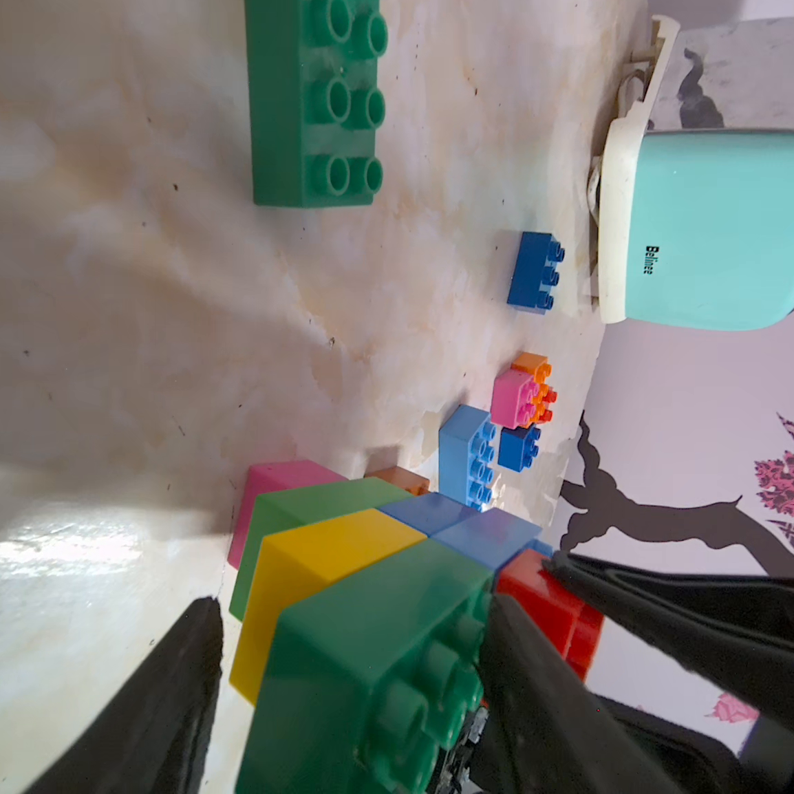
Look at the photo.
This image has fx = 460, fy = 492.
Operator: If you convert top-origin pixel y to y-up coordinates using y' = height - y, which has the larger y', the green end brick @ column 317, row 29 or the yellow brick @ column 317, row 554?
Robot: the green end brick
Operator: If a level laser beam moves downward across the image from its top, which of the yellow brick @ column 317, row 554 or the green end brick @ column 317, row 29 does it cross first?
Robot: the green end brick
